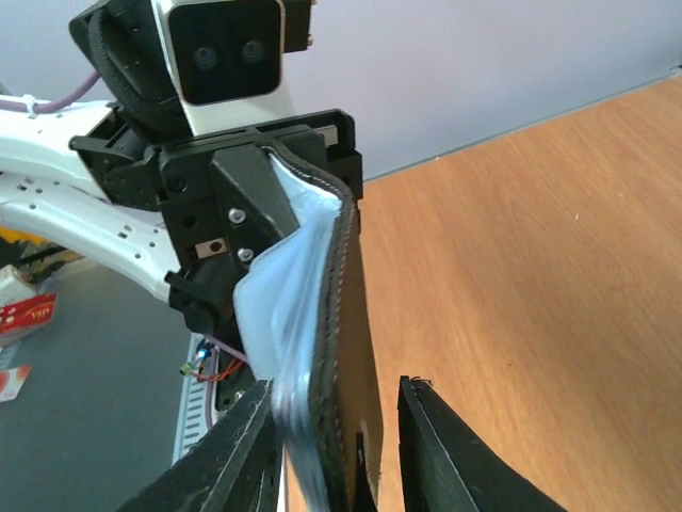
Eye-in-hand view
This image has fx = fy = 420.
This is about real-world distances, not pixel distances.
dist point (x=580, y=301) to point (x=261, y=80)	16 inches
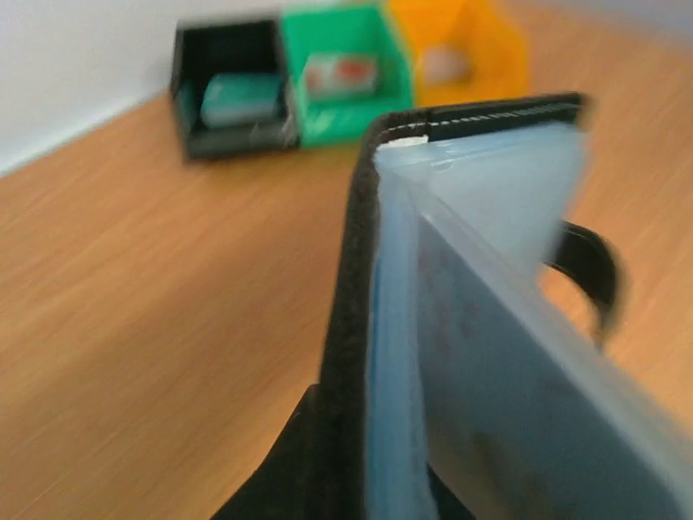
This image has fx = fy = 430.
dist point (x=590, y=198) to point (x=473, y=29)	10 inches
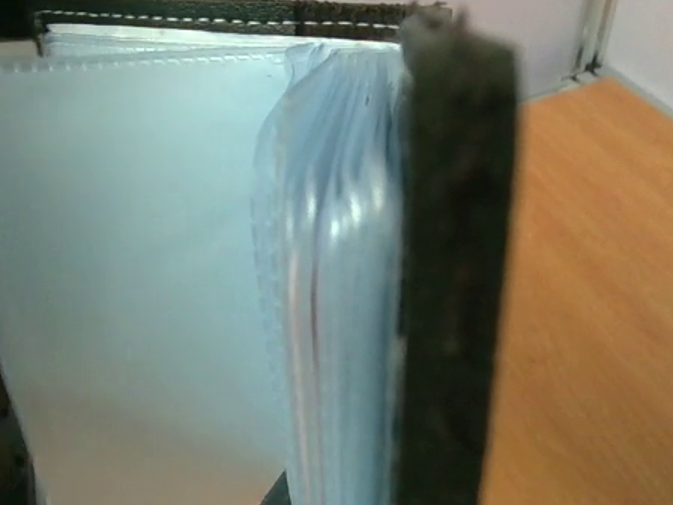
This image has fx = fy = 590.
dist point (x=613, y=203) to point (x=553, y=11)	12 inches
